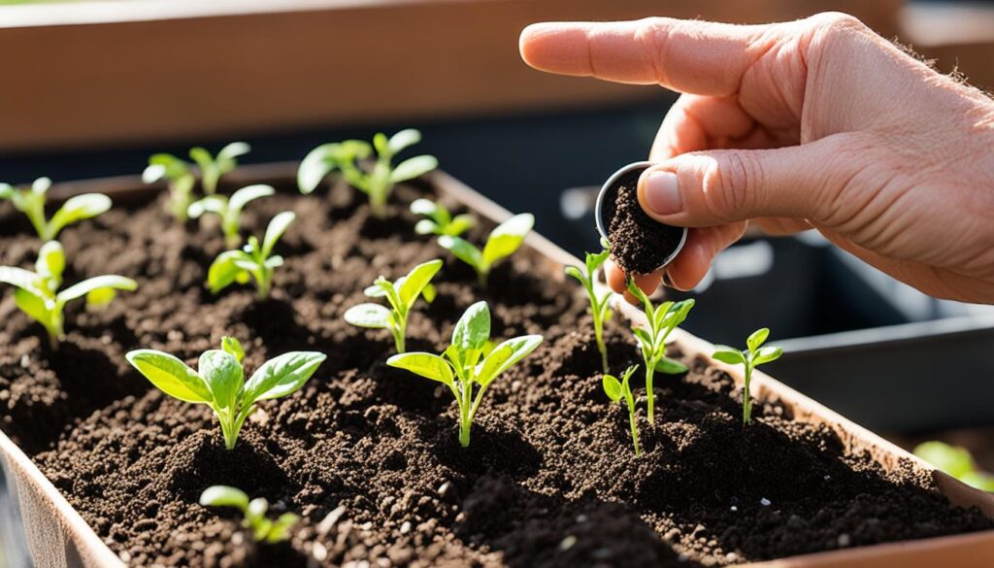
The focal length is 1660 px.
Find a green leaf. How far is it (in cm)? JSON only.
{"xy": [170, 375], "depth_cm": 52.2}
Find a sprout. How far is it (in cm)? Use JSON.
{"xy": [226, 379], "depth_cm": 51.5}
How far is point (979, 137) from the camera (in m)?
0.52
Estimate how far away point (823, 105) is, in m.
0.56
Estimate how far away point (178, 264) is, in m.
0.70
